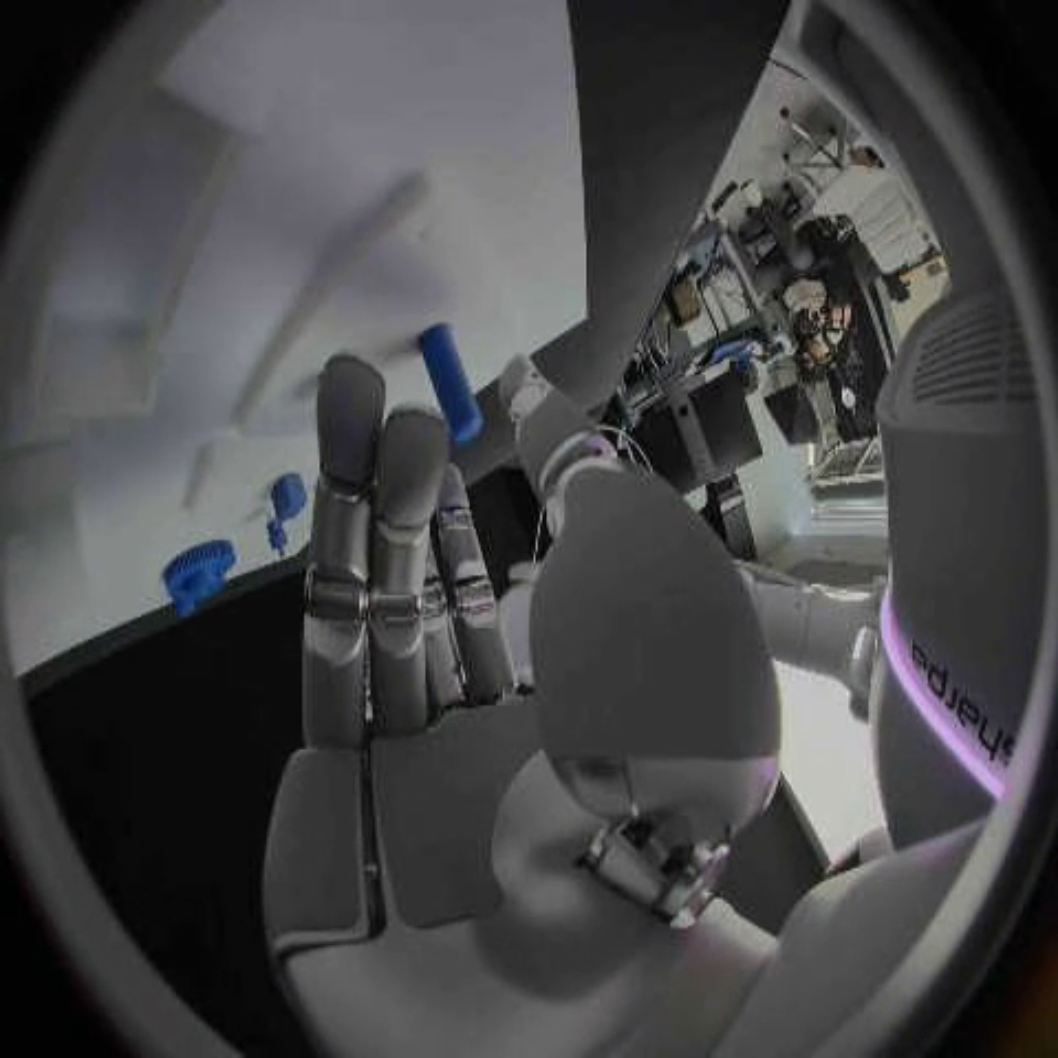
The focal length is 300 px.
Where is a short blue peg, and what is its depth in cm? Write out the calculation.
Position in the image: (450, 382)
Endpoints: (430, 326), (470, 438)
Size in pixels = √((470 - 430)² + (438 - 326)²) = 119 px
Actual size ≈ 4.7 cm
Distance from the camera = focal length · actual size / size in pixels = 300 · 4.7 / 119 = 11.8 cm
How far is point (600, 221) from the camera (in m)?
0.114
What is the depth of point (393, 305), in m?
0.098
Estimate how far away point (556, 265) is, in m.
0.130
